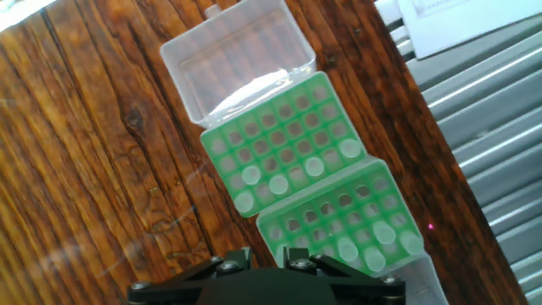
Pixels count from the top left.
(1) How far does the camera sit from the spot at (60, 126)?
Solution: 0.480 meters
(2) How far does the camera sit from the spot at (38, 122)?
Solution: 0.481 meters
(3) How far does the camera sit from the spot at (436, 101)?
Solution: 0.453 meters
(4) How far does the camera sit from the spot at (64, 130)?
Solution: 0.480 meters
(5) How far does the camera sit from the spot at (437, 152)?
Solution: 0.457 meters
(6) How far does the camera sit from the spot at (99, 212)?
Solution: 0.485 meters
